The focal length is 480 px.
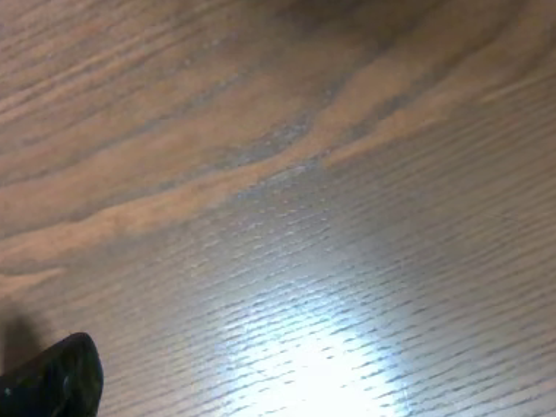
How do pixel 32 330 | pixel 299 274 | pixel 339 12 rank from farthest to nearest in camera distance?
pixel 32 330 → pixel 299 274 → pixel 339 12

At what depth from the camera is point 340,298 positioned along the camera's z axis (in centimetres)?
22.4

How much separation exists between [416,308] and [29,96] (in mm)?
208

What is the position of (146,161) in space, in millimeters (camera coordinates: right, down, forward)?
(-61, -23, 230)

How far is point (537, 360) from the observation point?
0.696 ft

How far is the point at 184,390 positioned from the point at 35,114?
0.152 m

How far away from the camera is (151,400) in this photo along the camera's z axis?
248 mm

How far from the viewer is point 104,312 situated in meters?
0.245

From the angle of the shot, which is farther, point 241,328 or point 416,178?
point 241,328

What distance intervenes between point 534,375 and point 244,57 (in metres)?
0.201

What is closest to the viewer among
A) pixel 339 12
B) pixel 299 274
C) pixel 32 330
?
pixel 339 12

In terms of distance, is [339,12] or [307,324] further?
[307,324]

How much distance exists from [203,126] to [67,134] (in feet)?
0.217

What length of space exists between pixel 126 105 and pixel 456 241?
0.543ft

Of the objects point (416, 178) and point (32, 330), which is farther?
point (32, 330)

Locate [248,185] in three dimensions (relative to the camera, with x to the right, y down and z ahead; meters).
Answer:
(-0.013, -0.011, 0.223)

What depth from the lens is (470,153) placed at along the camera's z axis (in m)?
0.204

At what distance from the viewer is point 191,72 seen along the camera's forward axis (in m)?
0.220

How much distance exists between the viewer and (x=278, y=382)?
235 mm

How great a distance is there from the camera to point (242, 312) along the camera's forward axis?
233mm

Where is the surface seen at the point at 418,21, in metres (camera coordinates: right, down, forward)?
(0.062, -0.082, 0.200)

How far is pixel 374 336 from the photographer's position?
0.224 m

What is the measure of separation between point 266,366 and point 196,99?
13.2 centimetres
